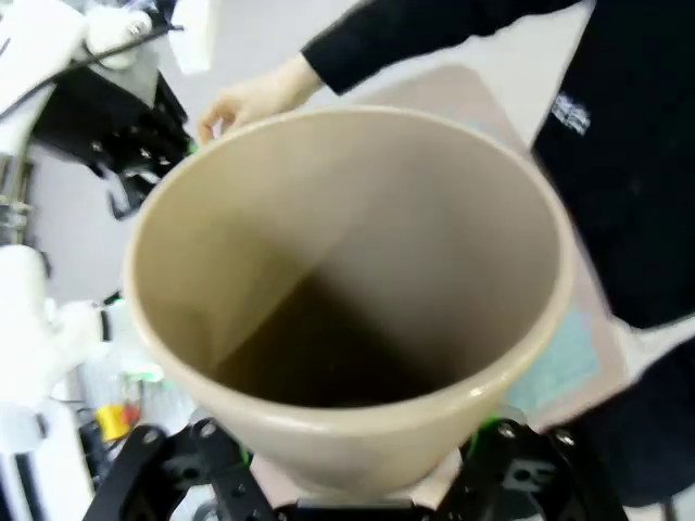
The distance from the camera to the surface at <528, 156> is 492 mm.
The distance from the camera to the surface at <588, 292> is 435 mm.
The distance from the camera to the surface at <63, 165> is 2269 mm.
